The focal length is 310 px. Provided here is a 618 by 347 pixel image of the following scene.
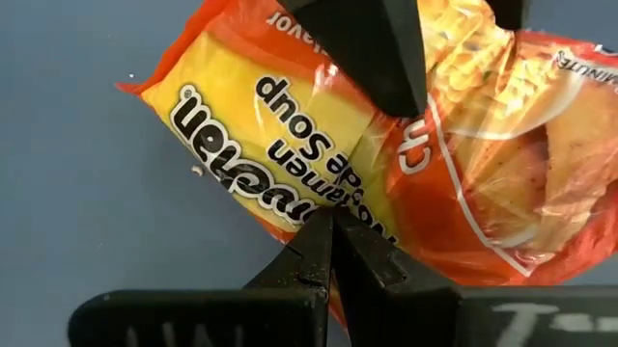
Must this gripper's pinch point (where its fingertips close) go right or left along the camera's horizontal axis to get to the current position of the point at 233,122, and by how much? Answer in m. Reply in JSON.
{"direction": "left", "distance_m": 0.031}

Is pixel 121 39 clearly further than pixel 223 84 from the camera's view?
Yes

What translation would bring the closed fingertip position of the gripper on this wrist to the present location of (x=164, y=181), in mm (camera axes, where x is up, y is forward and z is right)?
(15, 0, -60)

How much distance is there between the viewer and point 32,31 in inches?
5.03

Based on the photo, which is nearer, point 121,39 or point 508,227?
point 508,227

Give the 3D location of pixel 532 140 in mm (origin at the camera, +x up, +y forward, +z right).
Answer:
(8, 80, 58)

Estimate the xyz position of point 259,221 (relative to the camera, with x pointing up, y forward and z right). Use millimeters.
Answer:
(-15, 98, -14)

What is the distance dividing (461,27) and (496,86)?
0.062 feet

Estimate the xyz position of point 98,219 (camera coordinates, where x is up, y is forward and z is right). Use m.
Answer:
(-0.017, 0.108, -0.072)

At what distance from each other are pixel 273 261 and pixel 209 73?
56mm

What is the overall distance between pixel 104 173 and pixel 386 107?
99 millimetres

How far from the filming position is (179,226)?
0.347 ft

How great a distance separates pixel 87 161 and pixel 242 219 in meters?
0.062

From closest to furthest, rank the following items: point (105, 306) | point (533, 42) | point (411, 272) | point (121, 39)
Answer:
1. point (105, 306)
2. point (411, 272)
3. point (533, 42)
4. point (121, 39)

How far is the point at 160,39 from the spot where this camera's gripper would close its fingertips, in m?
0.099

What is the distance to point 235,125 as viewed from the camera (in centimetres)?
9.0

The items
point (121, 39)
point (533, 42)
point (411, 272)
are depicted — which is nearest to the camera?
point (411, 272)

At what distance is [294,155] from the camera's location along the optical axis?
8.9 centimetres

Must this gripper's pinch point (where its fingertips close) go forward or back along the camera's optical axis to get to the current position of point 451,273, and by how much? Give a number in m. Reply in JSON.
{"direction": "back", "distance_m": 0.020}

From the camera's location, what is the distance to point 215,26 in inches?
3.57

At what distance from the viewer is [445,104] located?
83 millimetres

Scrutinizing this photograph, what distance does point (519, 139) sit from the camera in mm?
81

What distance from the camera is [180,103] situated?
9.2 cm

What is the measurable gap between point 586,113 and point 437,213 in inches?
1.71

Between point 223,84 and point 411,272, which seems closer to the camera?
point 411,272

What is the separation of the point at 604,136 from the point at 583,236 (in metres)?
0.027

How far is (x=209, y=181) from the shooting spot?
109mm
